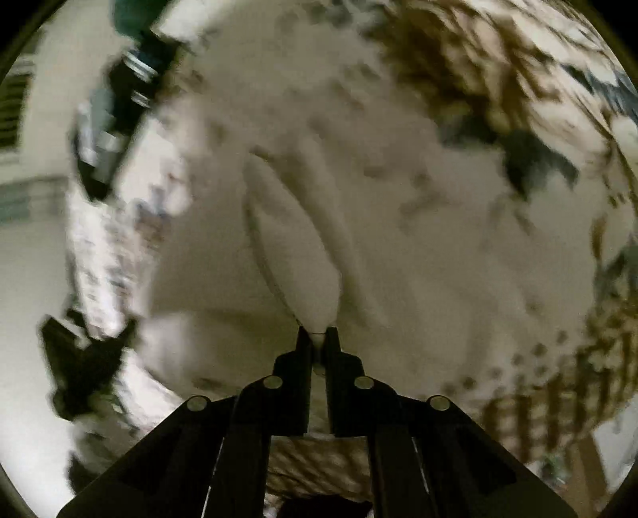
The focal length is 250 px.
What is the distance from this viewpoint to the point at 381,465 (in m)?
0.039

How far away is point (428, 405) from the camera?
0.058 metres
